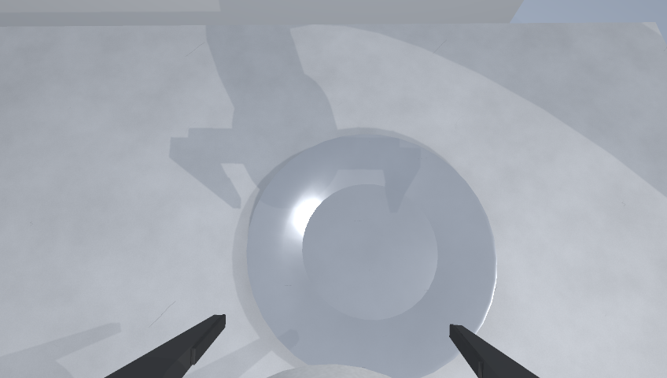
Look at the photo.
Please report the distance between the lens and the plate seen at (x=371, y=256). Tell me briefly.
Depth: 292 mm.
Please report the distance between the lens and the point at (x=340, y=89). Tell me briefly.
Depth: 356 mm.
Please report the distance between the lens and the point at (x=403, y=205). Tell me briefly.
Depth: 309 mm.
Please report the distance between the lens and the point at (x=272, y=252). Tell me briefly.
Depth: 281 mm.
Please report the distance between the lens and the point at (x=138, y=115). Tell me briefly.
Depth: 337 mm.
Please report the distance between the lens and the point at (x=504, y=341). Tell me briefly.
Depth: 275 mm.
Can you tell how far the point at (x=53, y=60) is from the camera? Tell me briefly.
356 mm from the camera.
